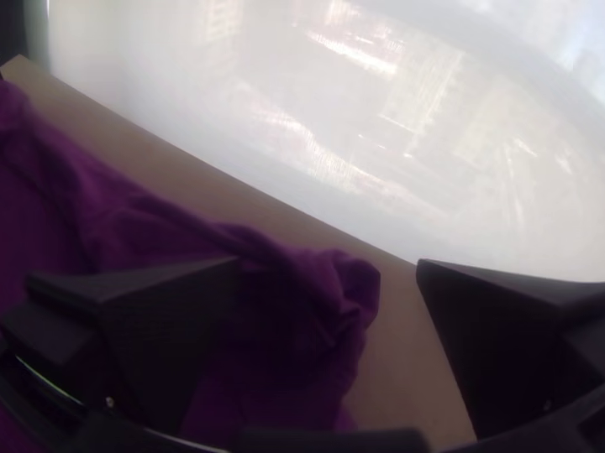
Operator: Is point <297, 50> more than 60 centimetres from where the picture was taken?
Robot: Nope.
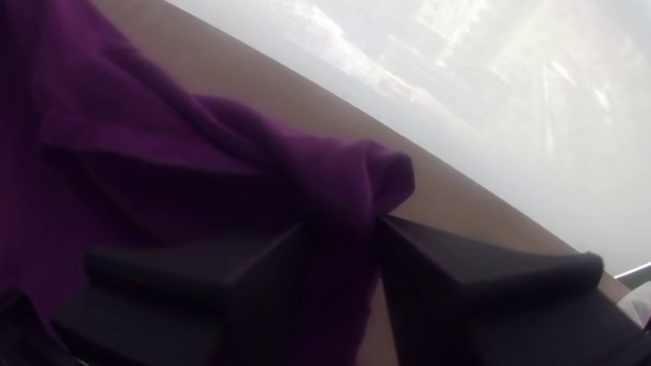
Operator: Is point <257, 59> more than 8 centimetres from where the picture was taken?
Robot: Yep.
